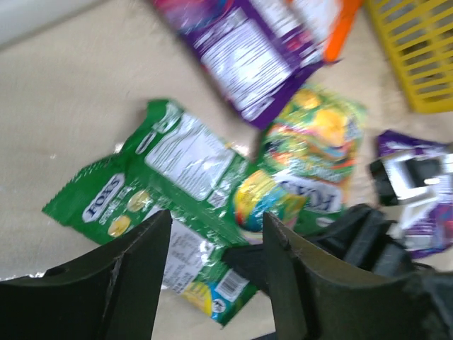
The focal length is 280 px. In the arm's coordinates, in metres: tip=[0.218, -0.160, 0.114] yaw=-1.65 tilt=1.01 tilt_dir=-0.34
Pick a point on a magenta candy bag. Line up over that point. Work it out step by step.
Magenta candy bag: pixel (252, 45)
Where the gripper would land: (181, 213)
Offset right in the image ~ 0.057 m
Offset up in the image ~ 0.150 m
Image right, in the arm's axes = (cos(yaw), sin(yaw)) = (cos(-1.65), sin(-1.65)) = (-0.079, -0.997)
Image up, in the arm's axes = (-sin(yaw), cos(yaw)) = (0.997, -0.079)
Move = offset right * image right + offset up * image up = 0.057 * (-0.079, -0.997) + 0.150 * (0.997, -0.079) = (0.145, -0.069) m
New position = tip + move = (0.218, -0.160) + (0.145, -0.069) = (0.363, -0.229) m
Distance to move = sqrt(0.145**2 + (-0.069)**2) = 0.161 m
Lined up already (within 0.02 m)? 0.161 >= 0.02, so no
